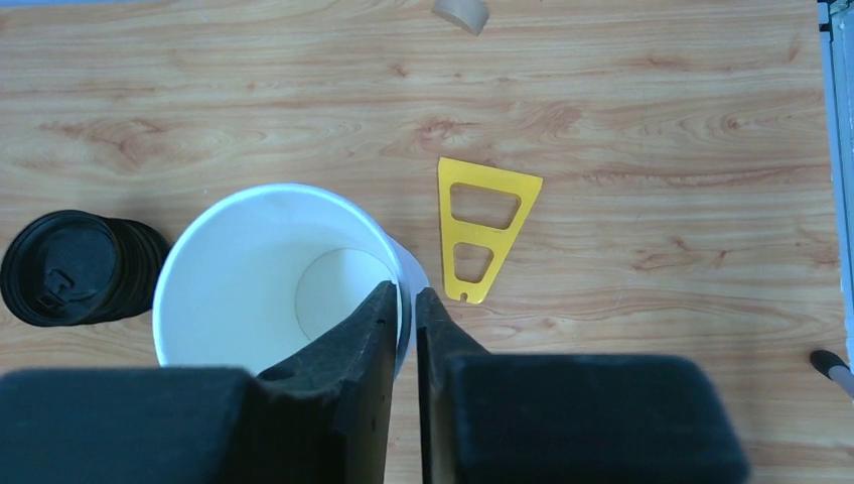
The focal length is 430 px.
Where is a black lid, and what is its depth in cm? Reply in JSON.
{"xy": [60, 267], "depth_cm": 35.0}
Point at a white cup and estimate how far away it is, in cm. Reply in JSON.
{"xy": [283, 256], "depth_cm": 19.4}
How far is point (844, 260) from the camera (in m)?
0.389
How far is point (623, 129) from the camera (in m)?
0.408
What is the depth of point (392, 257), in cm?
14.2
